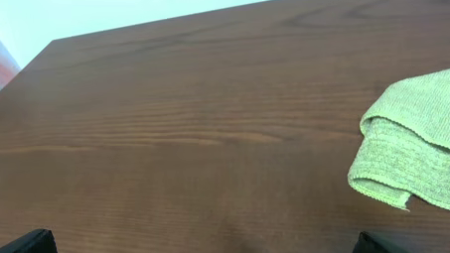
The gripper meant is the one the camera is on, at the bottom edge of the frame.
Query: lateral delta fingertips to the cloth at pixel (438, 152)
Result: right 19.0 centimeters
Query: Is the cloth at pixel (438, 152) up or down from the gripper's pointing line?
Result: down
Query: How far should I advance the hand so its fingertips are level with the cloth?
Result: 15.2 centimeters
